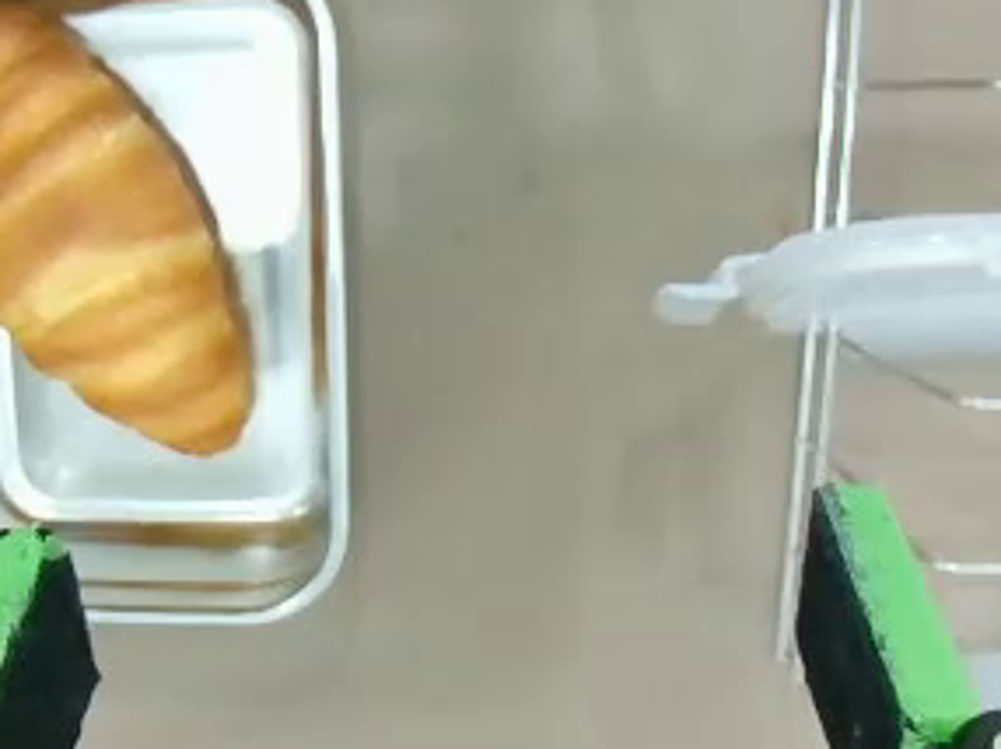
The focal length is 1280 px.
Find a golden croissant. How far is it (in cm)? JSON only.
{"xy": [82, 215], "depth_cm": 33.5}
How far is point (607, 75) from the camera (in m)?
0.375
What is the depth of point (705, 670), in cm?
40.1
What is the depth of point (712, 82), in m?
0.375
